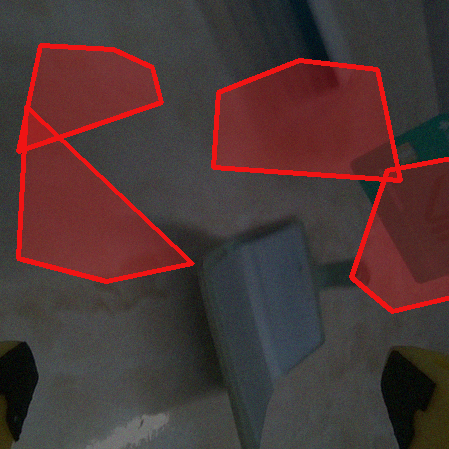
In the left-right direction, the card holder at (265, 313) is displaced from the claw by 0.04 metres right.
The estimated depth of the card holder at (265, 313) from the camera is 0.25 metres.
